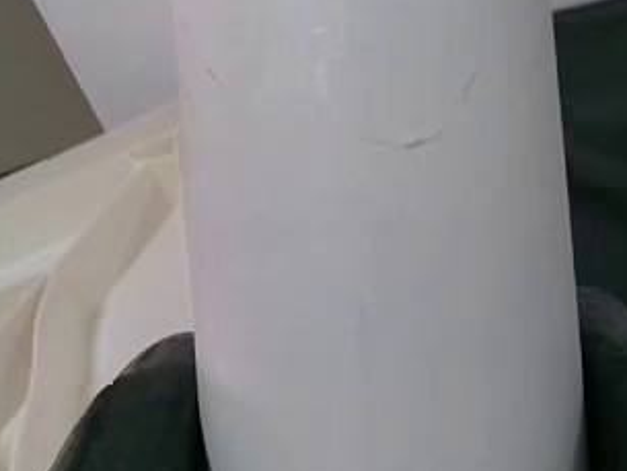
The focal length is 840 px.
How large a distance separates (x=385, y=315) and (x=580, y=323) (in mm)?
19

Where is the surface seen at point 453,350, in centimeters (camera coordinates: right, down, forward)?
(1.1, 0.9, 6.5)

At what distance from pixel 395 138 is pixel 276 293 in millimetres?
15

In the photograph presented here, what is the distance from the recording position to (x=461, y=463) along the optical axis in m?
0.064

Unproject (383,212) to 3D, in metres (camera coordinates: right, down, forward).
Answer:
(0.005, -0.002, 0.065)

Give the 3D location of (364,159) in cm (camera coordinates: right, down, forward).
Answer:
(0.4, -0.6, 6.5)

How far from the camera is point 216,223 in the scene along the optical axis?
68 millimetres

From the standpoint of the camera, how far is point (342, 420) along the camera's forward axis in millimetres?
65

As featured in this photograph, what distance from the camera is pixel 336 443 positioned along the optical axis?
2.56 inches

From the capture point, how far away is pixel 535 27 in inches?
2.72

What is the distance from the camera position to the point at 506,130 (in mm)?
67

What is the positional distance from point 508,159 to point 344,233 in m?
0.015

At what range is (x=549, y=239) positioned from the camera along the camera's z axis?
6.9 cm

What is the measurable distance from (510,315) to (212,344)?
2.5cm

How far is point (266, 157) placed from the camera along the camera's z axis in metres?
0.067

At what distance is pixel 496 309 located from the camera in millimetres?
66
